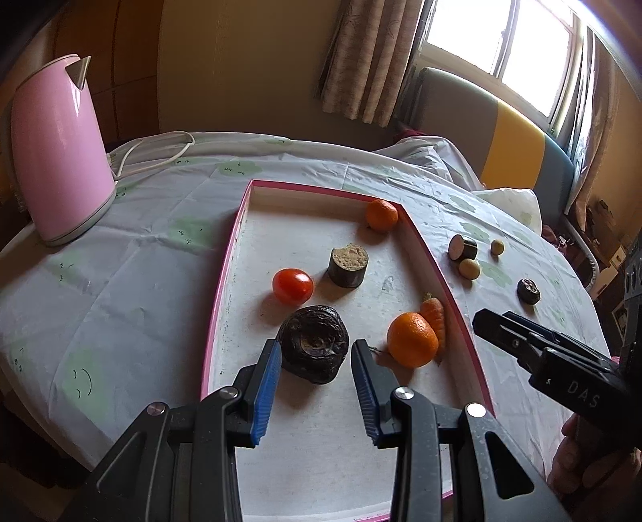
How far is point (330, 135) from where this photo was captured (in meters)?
1.10

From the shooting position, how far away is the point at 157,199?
10.15 inches

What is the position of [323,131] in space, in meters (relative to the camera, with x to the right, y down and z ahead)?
(0.039, -0.756, 1.095)

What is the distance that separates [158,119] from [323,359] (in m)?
1.79

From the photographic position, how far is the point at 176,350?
149 mm

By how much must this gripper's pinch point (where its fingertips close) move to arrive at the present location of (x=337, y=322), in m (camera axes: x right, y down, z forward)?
(0.014, -0.008, 0.021)

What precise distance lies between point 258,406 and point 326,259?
0.17 metres

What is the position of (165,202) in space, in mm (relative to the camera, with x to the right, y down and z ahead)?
(-186, -96, 255)

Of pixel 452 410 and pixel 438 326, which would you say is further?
pixel 438 326

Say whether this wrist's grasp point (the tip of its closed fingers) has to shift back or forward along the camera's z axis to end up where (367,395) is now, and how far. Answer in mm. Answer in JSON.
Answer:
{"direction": "back", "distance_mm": 49}

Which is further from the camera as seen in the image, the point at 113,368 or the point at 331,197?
the point at 331,197

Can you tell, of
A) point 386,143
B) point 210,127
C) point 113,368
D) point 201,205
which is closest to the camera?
point 113,368

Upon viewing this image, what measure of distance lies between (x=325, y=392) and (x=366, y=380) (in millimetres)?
73

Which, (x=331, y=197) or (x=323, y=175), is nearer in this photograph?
(x=331, y=197)

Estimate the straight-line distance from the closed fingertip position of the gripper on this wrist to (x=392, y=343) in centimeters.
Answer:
6.4

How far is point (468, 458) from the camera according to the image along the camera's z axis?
47 mm

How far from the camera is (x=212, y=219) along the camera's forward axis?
24.4cm

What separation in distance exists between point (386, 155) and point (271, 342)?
2.526 feet

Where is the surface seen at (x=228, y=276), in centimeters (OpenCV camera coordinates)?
(-6.6, -0.3, 17.9)

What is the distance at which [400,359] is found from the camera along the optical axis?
160 mm

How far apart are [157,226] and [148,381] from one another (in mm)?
172

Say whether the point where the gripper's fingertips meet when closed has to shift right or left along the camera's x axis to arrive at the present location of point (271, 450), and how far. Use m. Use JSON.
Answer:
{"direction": "left", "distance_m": 0.026}

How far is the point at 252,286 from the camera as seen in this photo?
0.20 metres

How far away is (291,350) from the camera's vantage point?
5.59 inches

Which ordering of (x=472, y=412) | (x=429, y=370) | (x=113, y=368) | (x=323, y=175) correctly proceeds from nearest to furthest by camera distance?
1. (x=472, y=412)
2. (x=113, y=368)
3. (x=429, y=370)
4. (x=323, y=175)

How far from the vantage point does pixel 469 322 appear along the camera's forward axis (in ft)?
0.72

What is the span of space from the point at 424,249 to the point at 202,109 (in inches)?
58.52
